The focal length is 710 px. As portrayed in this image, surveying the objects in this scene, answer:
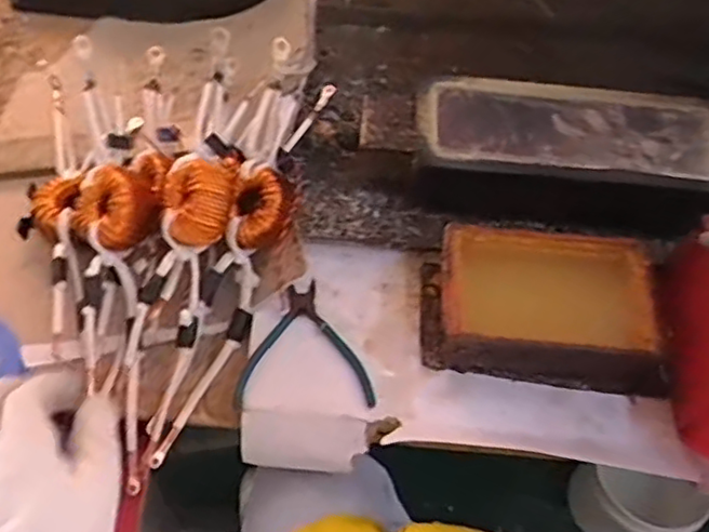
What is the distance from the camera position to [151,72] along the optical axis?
81.1 cm

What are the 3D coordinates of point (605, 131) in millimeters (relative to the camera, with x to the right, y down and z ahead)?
(255, -136, 715)

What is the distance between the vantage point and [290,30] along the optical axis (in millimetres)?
862

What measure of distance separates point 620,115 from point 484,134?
13.9cm

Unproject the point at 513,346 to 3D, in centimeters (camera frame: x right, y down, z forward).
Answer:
(13.8, 7.0, 61.2)

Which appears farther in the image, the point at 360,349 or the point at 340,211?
the point at 340,211

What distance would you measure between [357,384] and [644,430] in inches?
10.16

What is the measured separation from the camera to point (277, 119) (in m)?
0.80

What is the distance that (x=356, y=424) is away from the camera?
2.063 feet

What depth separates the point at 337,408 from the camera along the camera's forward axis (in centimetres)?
62.9

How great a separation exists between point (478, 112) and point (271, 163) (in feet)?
0.75

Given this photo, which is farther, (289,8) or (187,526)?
(187,526)

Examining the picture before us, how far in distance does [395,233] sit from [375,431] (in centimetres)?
21.7

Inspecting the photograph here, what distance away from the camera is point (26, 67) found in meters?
0.90

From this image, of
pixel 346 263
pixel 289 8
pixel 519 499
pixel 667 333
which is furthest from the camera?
pixel 519 499

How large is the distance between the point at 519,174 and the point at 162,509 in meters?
0.79

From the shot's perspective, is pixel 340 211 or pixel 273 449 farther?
pixel 340 211

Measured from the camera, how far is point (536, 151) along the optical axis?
2.302 feet

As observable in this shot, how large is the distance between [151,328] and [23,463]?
0.28m

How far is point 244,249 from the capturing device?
2.269ft

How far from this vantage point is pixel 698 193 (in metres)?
0.68

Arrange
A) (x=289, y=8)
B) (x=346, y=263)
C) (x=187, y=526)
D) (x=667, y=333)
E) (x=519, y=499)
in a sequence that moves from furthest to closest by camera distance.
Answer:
(x=519, y=499) > (x=187, y=526) > (x=289, y=8) > (x=346, y=263) > (x=667, y=333)

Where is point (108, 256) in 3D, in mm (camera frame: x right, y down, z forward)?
(-235, -9, 673)
